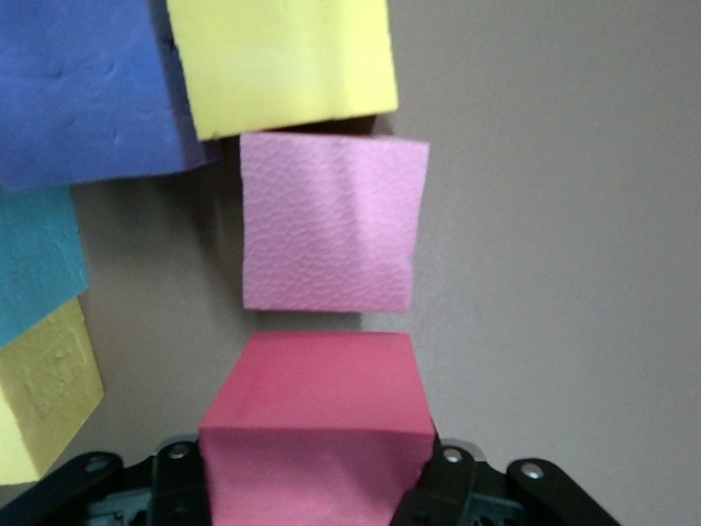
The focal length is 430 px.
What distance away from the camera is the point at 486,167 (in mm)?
199

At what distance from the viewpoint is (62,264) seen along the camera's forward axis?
186 millimetres

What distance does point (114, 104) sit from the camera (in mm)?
129

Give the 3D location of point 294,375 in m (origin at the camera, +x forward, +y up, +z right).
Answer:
(0.136, -0.035, -0.019)

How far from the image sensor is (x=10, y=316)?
0.154 metres

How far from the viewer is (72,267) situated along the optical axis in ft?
0.634

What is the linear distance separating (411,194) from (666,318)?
190mm

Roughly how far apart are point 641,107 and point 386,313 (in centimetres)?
15.4

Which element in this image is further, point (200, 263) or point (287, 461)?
point (200, 263)

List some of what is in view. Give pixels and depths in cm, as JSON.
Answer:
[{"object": "yellow block", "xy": [286, 60], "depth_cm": 12.6}, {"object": "red block", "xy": [319, 384], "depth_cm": 13.1}, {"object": "pink block", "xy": [330, 225], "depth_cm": 14.0}]

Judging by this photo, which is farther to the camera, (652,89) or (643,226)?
(643,226)

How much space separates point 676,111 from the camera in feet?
0.643

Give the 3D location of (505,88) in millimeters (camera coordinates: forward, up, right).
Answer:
(188, 80, 67)

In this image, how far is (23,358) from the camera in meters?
0.169

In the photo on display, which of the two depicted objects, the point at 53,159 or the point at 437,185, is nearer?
the point at 53,159

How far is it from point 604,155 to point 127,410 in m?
0.279

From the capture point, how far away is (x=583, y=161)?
0.201m

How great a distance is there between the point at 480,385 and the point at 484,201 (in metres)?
0.106
